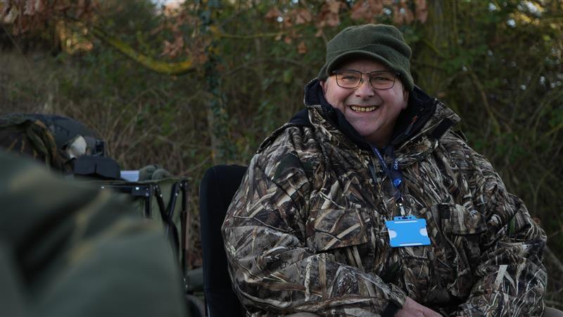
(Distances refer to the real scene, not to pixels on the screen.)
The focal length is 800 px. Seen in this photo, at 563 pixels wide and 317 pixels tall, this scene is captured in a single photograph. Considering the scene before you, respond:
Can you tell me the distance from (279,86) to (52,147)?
11.4ft

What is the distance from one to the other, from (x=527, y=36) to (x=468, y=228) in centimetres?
445

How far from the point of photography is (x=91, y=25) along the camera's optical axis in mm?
7176

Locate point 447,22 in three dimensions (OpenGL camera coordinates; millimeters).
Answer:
(1417, 1159, -6836)

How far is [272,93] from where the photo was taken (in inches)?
305

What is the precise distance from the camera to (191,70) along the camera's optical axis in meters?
7.00

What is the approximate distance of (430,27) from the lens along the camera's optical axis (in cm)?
679

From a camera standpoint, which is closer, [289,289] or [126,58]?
[289,289]

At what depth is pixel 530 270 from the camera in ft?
9.86

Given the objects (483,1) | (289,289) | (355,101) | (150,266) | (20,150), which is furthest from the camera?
(483,1)

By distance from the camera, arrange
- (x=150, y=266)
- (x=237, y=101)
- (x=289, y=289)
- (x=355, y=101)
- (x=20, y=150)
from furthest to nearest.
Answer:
(x=237, y=101)
(x=20, y=150)
(x=355, y=101)
(x=289, y=289)
(x=150, y=266)

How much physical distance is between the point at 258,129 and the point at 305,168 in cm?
480

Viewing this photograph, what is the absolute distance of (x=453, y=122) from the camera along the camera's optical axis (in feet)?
10.6

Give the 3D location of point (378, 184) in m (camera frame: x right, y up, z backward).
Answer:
(0.36, -0.10, -2.97)

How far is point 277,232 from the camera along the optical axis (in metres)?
2.73

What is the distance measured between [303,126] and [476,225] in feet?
2.45

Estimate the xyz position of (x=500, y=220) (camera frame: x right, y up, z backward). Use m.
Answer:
(0.83, -0.24, -3.06)

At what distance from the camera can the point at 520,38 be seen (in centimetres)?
703

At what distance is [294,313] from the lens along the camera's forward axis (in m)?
2.63

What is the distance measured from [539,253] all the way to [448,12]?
4.10m

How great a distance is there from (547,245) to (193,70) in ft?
10.7

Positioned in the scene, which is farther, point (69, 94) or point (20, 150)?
point (69, 94)

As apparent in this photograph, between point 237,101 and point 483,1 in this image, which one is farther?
point 237,101
